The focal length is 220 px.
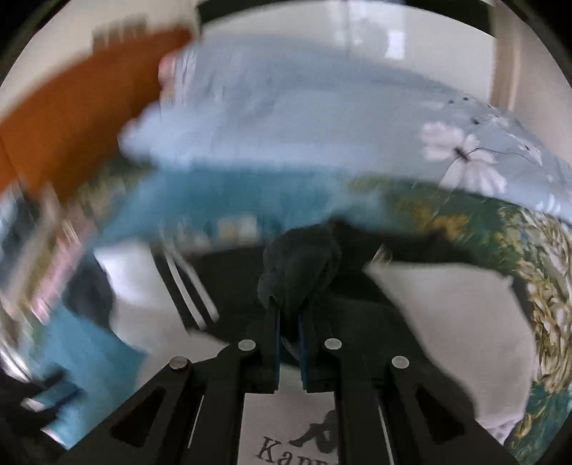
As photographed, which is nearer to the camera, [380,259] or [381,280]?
[381,280]

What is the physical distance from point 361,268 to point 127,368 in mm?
299

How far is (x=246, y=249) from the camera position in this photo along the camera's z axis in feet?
0.909

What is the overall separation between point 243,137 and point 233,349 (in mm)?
424

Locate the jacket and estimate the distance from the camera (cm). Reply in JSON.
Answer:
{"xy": [446, 322], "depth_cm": 14.5}

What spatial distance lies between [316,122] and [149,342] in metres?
0.470

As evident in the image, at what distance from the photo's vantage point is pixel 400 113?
0.387 meters

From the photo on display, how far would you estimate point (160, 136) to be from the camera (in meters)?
0.434

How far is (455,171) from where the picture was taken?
26.7 cm

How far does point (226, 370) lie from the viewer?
6.5 cm

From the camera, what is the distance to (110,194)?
1.567ft

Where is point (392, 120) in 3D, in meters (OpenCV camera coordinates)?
(0.228, -0.265, 0.370)

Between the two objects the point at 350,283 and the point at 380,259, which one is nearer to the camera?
the point at 350,283

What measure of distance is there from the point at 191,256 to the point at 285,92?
0.510m

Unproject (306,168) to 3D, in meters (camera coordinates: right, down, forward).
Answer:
(0.037, -0.132, 0.360)

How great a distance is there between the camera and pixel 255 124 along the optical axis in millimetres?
424

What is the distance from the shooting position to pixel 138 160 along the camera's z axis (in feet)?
1.734

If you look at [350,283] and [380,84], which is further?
[380,84]
